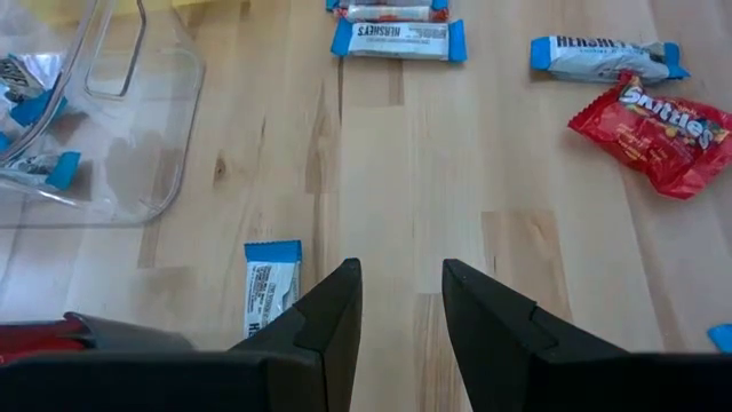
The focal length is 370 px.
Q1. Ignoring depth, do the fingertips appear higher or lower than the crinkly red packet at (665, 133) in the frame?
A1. lower

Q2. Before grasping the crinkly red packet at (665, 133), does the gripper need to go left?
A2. no

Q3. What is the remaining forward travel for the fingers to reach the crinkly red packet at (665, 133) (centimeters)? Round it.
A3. approx. 12cm

